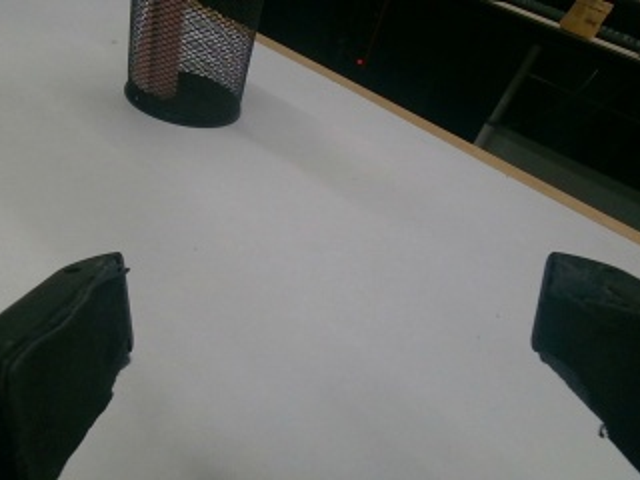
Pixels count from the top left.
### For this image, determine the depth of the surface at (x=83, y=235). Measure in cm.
18.4 cm

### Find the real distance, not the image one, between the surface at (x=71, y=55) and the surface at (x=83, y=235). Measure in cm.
21.3 cm

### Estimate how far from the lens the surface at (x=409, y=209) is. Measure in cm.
29.7 cm

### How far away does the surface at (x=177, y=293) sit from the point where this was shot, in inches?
6.9 in

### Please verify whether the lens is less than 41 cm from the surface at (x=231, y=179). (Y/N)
Y

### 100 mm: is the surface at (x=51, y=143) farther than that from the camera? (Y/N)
Y

